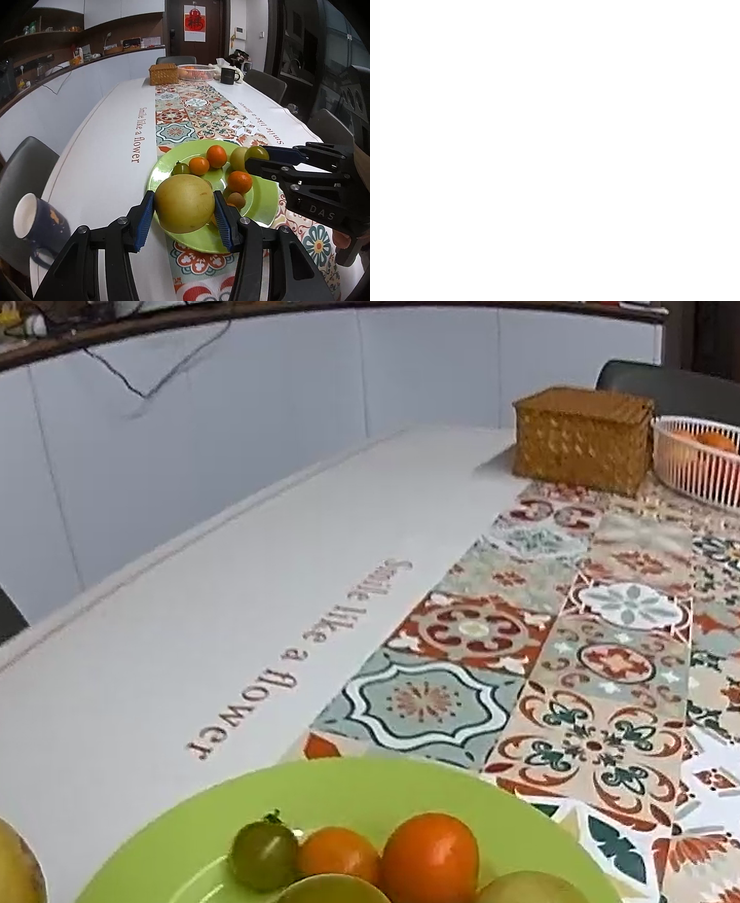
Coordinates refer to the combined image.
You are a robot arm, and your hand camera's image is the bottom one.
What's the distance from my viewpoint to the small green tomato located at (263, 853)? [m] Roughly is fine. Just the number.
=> 0.2
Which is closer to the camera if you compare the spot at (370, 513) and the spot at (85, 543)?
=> spot at (370, 513)
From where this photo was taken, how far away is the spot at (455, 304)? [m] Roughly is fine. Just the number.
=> 1.7
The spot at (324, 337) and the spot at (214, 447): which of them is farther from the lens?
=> spot at (324, 337)
